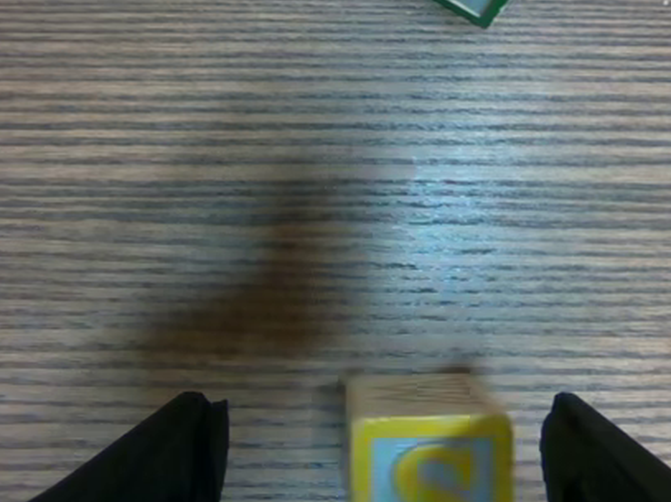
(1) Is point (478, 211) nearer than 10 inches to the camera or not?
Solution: yes
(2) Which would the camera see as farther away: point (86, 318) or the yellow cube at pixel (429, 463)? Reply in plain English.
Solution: That's point (86, 318).
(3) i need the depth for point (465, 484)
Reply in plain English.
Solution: About 3.8 inches from the camera.
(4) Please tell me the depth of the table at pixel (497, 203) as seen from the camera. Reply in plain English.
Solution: I'd say 5.0 inches.
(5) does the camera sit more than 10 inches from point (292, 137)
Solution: no
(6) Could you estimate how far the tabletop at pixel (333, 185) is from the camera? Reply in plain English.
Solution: It's roughly 5.0 inches from the lens.
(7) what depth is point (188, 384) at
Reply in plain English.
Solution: Its depth is about 5.0 inches.
